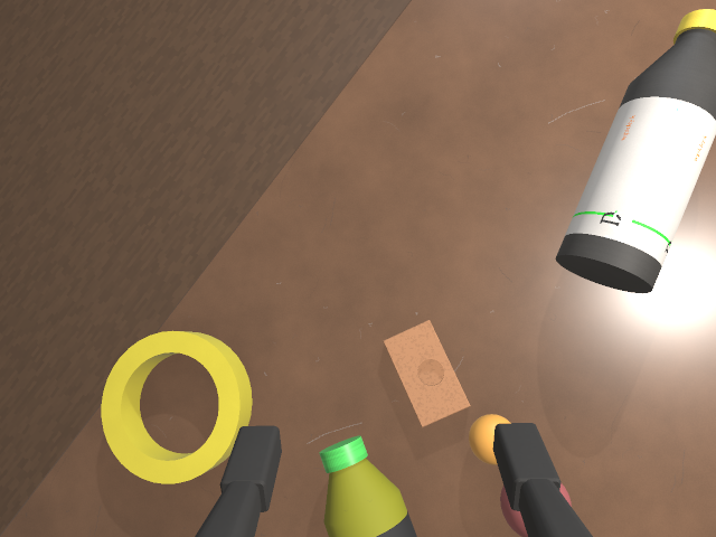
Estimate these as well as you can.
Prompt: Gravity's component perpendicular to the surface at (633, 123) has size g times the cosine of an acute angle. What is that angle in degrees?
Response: 46

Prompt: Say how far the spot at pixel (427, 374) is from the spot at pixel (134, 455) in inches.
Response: 8.6

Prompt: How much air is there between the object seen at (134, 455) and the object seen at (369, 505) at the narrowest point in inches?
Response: 2.5

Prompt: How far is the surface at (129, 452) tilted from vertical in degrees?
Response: 90

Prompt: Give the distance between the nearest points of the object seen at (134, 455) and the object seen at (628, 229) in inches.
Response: 9.3

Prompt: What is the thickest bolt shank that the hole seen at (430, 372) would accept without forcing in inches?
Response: 0.7

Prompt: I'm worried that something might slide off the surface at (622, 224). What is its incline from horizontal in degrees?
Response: 13

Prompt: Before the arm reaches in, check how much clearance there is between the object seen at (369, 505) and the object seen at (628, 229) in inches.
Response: 7.0

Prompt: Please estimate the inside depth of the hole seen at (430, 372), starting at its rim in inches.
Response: 0.2

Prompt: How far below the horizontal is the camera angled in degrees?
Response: 78

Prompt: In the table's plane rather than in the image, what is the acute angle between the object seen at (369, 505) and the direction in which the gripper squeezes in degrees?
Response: 70

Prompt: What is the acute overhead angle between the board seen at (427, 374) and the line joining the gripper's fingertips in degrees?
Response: 67

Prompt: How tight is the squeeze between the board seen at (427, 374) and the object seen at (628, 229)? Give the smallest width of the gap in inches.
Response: 3.7

